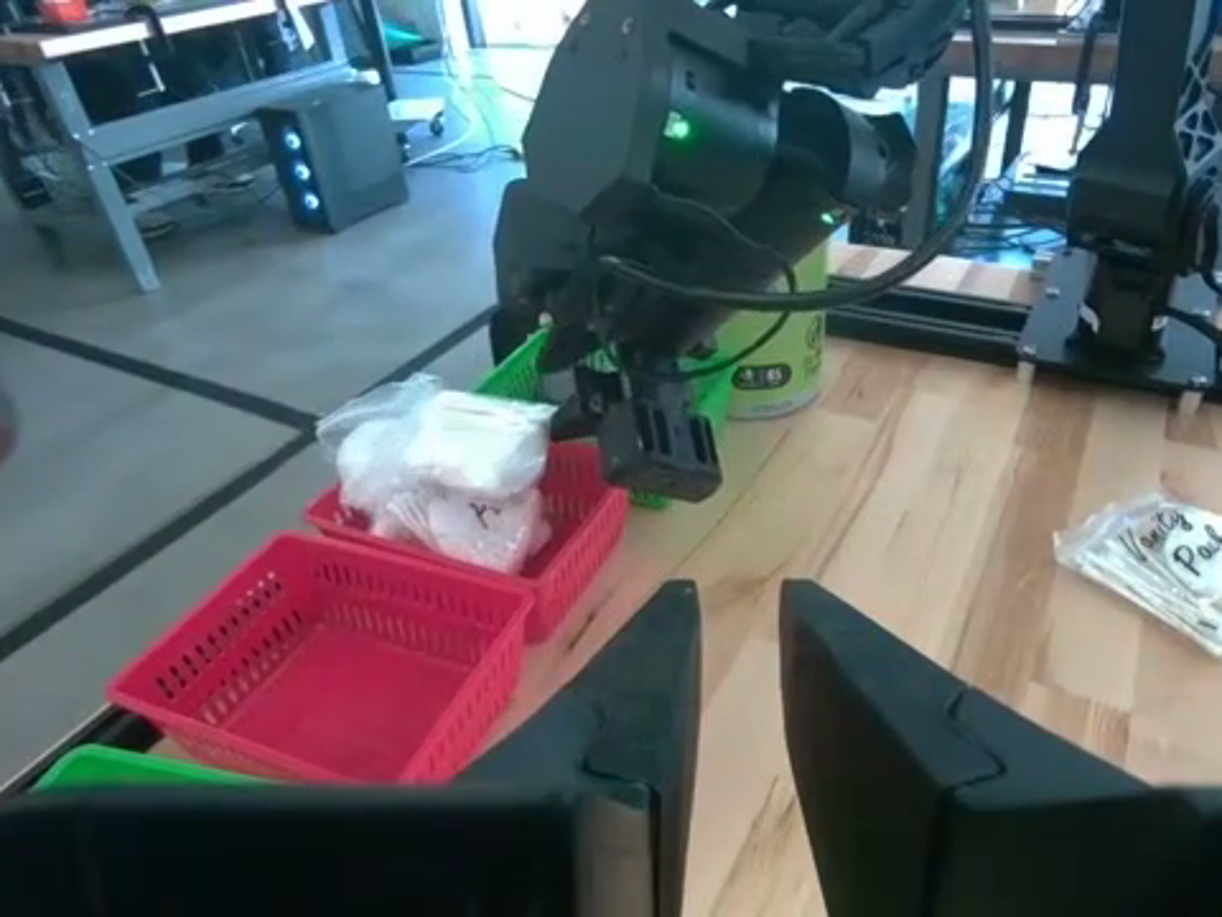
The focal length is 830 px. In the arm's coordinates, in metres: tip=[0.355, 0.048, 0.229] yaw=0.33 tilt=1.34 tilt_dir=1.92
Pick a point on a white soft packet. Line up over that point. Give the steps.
White soft packet: pixel (1205, 571)
Where the gripper would land: below the picture
Offset right in the picture ≈ 0.242 m
Offset up in the picture ≈ 0.235 m
Picture right, in the arm's axes = (cos(yaw), sin(yaw)) = (cos(0.33), sin(0.33)) = (0.946, 0.324)
Picture up, in the arm's axes = (-sin(yaw), cos(yaw)) = (-0.324, 0.946)
Move = offset right · picture right + offset up · picture up = 0.242 · (0.946, 0.324) + 0.235 · (-0.324, 0.946) = (0.153, 0.301) m
New position = tip + move = (0.355, 0.048) + (0.153, 0.301) = (0.508, 0.349) m
Distance to move = √(0.153² + 0.301²) = 0.338 m
Lined up already (within 0.02 m)? 0.338 ≥ 0.02, so no
